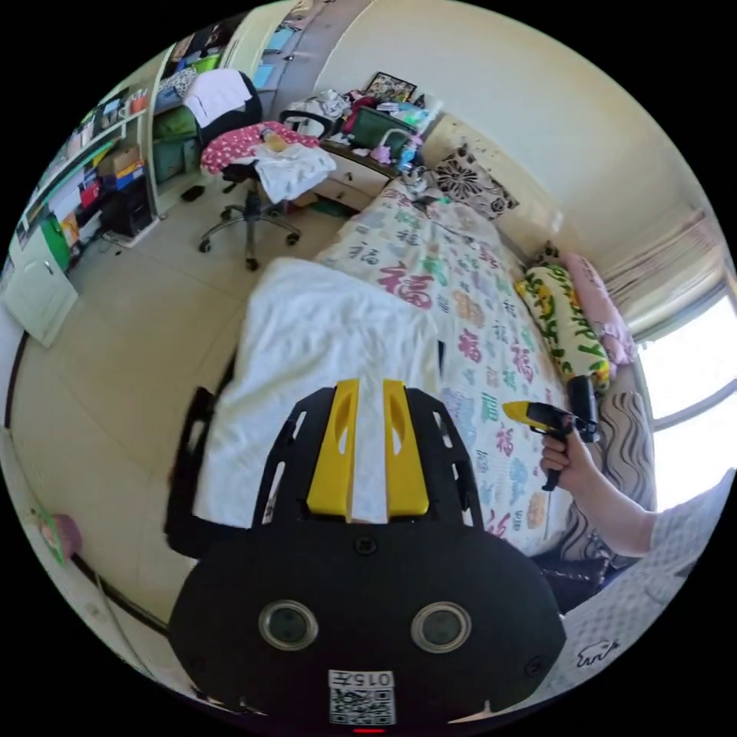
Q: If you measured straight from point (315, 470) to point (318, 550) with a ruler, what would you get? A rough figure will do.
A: 3 centimeters
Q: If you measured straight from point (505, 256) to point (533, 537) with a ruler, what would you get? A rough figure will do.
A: 171 centimeters
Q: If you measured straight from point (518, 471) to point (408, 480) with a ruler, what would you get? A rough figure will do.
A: 83 centimeters
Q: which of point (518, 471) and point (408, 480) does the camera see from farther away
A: point (518, 471)
